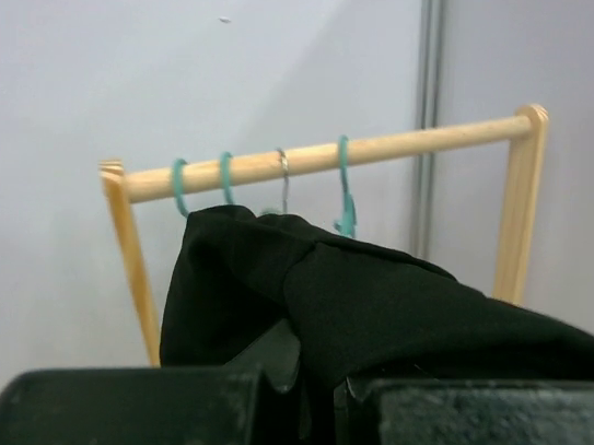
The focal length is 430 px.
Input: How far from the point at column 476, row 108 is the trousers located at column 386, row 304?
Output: about 0.716 meters
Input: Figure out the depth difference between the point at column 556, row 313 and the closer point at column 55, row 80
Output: about 0.184 meters
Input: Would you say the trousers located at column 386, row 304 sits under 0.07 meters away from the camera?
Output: no
